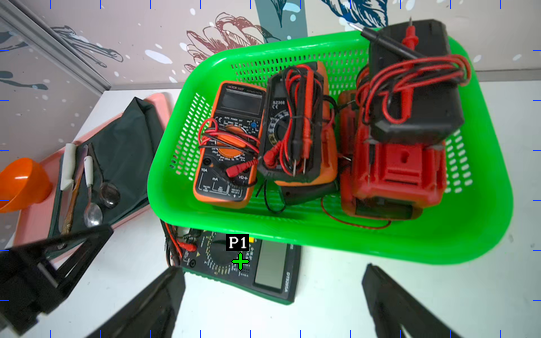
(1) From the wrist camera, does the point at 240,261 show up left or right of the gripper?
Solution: left
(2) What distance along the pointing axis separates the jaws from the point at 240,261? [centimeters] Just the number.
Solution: 11.1
